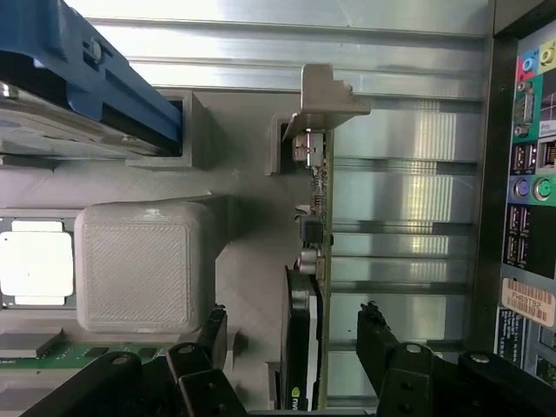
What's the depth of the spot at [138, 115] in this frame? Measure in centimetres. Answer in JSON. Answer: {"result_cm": 11.9}
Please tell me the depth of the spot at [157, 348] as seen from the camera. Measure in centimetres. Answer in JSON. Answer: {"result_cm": 20.8}
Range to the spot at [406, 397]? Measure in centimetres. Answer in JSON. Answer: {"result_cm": 7.7}
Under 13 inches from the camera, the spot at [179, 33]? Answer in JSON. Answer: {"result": true}
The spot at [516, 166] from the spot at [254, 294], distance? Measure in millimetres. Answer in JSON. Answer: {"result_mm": 174}
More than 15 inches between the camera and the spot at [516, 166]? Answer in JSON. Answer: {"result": false}
